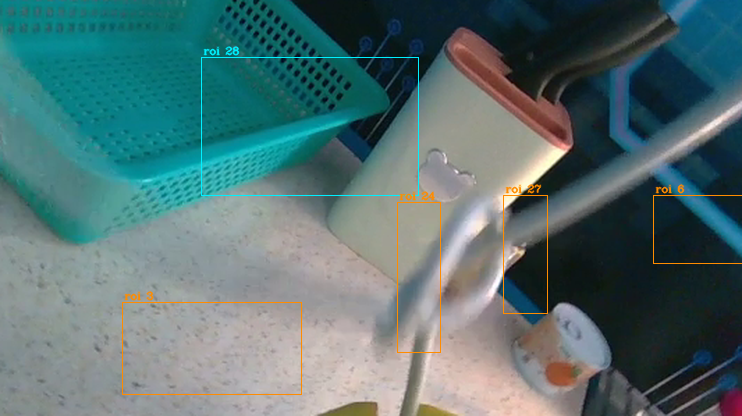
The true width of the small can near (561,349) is 9 centimeters.
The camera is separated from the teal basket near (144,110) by 48 centimeters.
